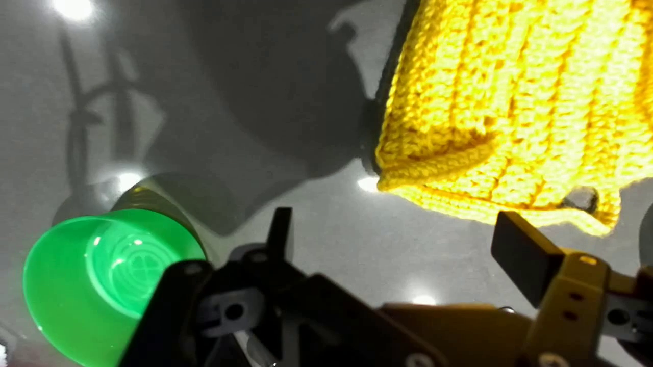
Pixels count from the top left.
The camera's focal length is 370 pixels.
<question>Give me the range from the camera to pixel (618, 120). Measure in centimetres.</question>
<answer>Its depth is about 19.1 centimetres.</answer>
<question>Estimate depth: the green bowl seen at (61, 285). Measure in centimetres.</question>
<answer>Around 26.7 centimetres.</answer>
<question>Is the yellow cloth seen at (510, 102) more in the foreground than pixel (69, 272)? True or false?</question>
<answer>true</answer>
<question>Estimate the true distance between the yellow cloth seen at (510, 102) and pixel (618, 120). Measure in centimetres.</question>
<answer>Just about 5.5 centimetres.</answer>
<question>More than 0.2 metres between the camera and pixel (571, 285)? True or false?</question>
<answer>false</answer>
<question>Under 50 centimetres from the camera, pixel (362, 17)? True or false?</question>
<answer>true</answer>
